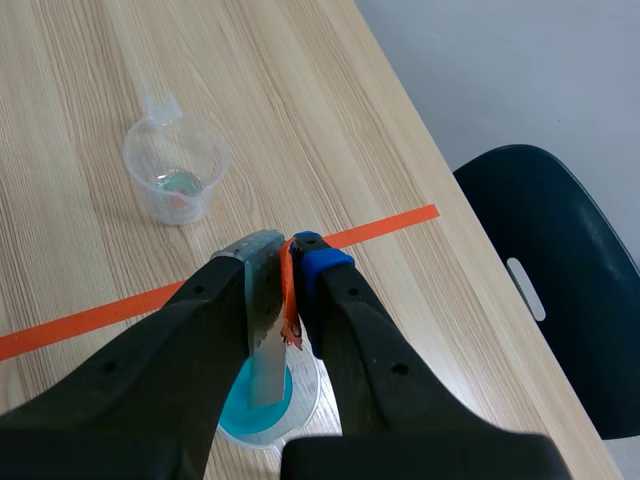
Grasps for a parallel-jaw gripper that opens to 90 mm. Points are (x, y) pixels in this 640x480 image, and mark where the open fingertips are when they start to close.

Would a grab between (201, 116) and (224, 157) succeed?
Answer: No

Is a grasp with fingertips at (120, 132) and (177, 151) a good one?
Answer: Yes

